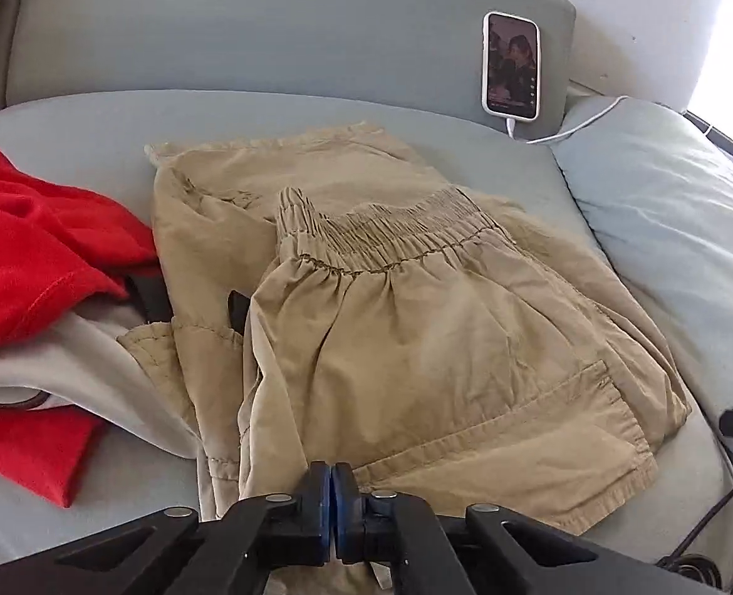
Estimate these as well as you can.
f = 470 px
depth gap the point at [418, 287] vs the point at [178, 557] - 15.5cm
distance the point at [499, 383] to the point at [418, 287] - 6.2cm
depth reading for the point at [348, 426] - 16.8cm
